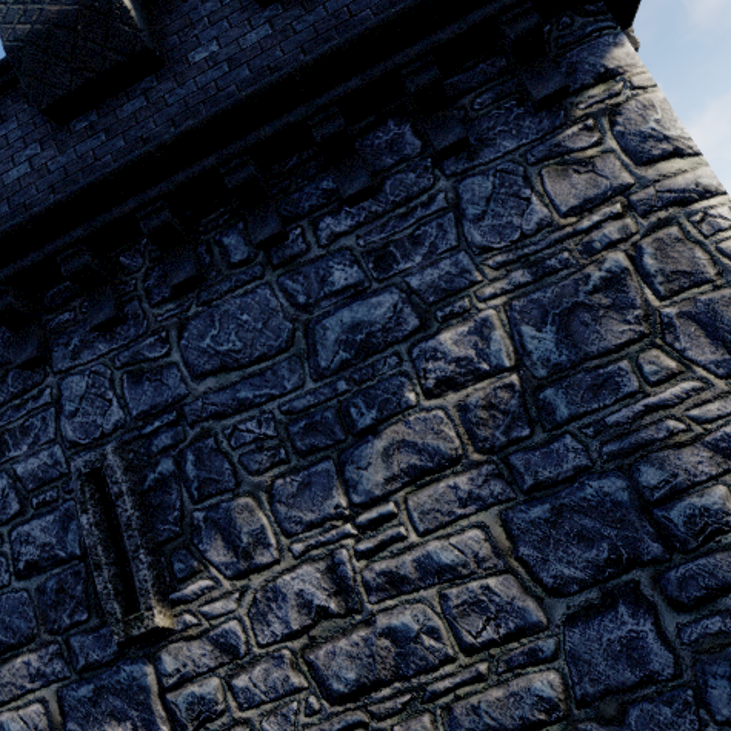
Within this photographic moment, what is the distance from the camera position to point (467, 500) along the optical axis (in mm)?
4346

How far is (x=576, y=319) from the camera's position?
426 cm

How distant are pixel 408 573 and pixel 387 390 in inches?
63.3

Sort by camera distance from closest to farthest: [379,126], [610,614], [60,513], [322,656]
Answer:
[610,614], [322,656], [379,126], [60,513]

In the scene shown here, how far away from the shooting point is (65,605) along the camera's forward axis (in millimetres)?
5218

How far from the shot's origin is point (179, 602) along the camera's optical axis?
492 cm

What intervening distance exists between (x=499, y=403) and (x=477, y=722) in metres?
2.59

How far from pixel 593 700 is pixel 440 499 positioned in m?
1.89

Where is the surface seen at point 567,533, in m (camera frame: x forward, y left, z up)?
(4.12, -1.68, -1.38)

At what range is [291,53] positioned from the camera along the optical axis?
4662 mm

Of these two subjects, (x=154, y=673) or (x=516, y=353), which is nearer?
(x=516, y=353)

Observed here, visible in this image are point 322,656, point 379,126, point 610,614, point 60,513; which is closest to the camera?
point 610,614

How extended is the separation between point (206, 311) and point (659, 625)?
193 inches

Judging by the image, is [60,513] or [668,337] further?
[60,513]

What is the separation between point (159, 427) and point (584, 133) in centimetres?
504

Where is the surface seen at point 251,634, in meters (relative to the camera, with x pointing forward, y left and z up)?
(4.71, 1.03, -2.45)

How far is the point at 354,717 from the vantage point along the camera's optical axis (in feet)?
14.5

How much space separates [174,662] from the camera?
487 cm

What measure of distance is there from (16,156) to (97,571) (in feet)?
14.6

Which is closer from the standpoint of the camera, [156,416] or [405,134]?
[405,134]

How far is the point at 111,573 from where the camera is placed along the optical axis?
198 inches

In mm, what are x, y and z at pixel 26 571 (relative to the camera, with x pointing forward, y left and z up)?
(5371, 3497, -2121)

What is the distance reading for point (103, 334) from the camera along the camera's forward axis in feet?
17.9
